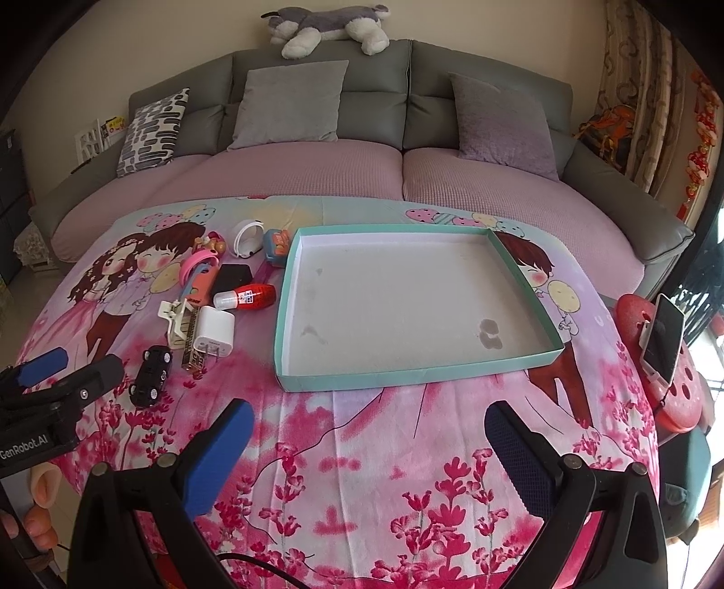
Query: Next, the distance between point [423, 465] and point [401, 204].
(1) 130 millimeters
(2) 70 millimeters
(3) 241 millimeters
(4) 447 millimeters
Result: (4)
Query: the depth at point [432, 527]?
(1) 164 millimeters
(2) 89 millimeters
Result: (1)
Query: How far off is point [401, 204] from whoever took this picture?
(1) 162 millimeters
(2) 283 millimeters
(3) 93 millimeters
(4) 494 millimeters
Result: (4)
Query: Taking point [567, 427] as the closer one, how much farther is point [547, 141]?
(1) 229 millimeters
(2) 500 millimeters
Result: (2)
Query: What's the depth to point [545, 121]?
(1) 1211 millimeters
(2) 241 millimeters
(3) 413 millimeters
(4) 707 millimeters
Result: (4)
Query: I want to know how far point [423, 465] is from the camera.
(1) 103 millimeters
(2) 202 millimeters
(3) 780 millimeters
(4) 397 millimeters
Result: (2)
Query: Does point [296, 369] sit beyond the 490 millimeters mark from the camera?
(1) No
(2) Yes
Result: (1)
